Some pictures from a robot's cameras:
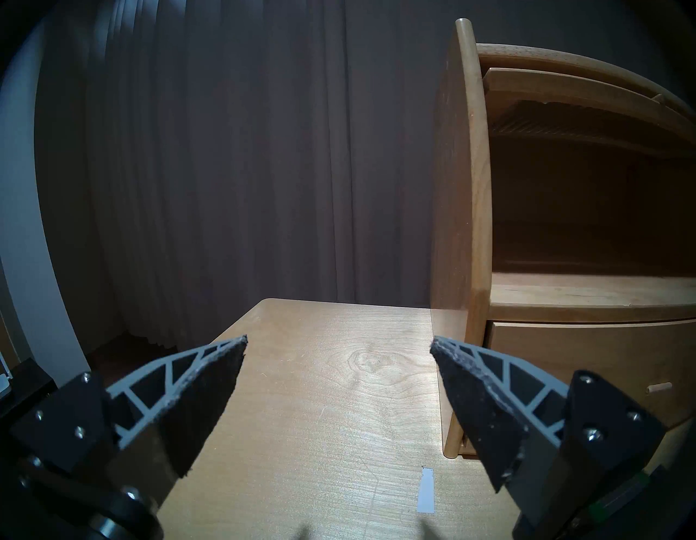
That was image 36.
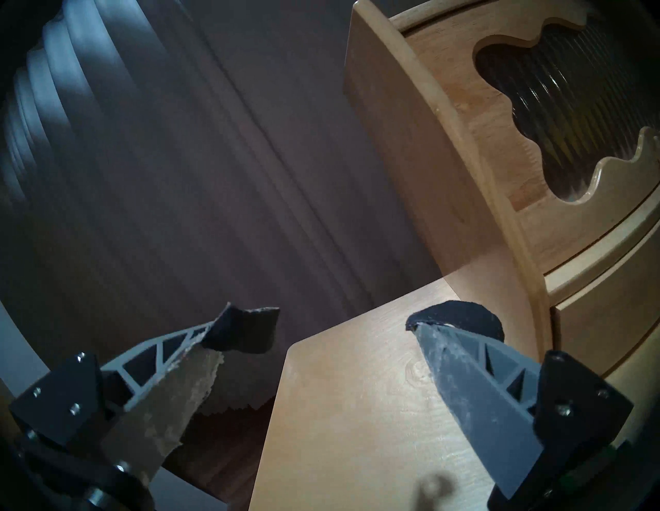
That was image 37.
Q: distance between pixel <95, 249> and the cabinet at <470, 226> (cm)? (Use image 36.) Around 210.9 cm.
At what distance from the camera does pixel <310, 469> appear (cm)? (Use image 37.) It's about 30.2 cm away.
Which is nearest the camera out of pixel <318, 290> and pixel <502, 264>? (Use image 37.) Going with pixel <502, 264>.
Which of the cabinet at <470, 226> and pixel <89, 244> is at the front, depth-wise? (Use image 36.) That's the cabinet at <470, 226>.
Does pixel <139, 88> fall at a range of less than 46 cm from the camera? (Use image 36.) No
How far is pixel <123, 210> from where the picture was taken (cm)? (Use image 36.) I'd say 134.4 cm.
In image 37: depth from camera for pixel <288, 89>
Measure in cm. The depth is 84.4 cm.
